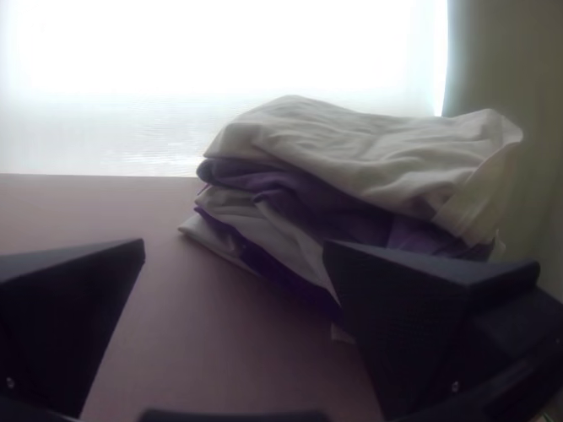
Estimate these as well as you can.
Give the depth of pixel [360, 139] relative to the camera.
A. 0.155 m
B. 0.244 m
B
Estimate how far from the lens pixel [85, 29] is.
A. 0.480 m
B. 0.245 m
A
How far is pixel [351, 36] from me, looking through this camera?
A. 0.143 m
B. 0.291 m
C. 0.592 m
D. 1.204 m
C
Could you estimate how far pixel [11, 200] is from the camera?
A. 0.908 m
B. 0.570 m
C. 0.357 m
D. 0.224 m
C
